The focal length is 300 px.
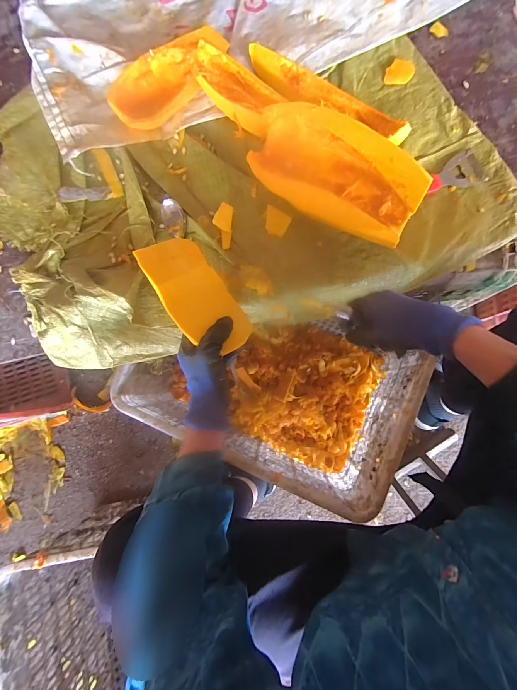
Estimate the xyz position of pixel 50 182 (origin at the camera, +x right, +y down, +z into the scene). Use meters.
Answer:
(-0.363, -0.284, 0.529)

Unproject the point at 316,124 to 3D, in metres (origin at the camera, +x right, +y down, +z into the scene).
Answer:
(0.085, -0.322, 0.443)

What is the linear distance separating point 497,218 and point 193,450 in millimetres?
584

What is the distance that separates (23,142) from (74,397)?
2.089 ft

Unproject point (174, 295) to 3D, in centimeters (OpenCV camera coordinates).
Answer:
(-10.9, -6.5, 39.3)

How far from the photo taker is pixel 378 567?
1.013ft

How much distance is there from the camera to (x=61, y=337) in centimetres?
48.4

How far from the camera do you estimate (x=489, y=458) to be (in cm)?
43.3

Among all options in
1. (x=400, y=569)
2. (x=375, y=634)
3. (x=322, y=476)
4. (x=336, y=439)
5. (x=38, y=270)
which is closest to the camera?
(x=375, y=634)

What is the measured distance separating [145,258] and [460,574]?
46.9cm

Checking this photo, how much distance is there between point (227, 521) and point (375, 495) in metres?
0.300

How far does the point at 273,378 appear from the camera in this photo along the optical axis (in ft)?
2.500

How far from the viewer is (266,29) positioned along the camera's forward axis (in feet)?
1.782

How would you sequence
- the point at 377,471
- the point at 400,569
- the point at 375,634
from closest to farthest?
the point at 375,634 → the point at 400,569 → the point at 377,471

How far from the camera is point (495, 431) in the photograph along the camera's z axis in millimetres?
428

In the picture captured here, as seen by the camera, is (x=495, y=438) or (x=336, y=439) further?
(x=336, y=439)

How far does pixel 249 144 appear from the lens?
522 mm

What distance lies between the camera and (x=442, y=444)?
2.567 feet

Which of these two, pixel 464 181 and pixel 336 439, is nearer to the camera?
pixel 464 181

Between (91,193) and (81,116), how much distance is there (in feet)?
0.433

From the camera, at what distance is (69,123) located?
1.734 feet

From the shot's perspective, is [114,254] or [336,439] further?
[336,439]

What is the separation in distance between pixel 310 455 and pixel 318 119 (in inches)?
25.98
